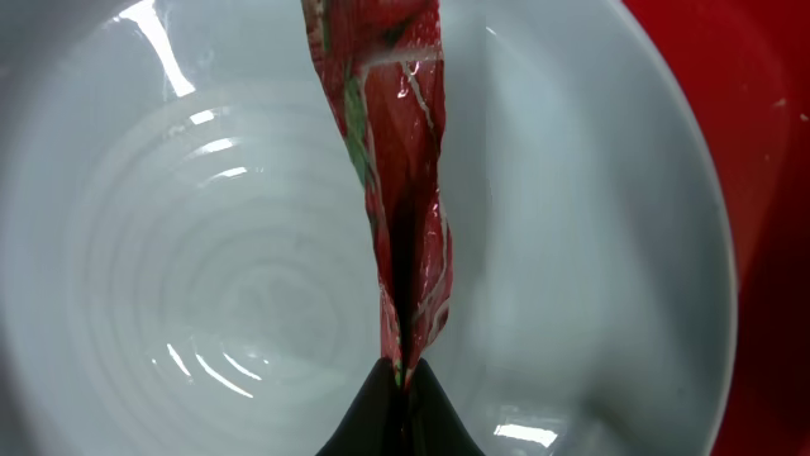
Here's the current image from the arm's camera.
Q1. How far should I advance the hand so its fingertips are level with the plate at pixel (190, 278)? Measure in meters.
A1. 0.015 meters

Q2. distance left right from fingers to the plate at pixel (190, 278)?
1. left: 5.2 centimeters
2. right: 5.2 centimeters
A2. 1

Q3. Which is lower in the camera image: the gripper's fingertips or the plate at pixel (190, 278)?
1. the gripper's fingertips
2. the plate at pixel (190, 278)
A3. 1

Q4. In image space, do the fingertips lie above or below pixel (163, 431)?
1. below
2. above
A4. 2

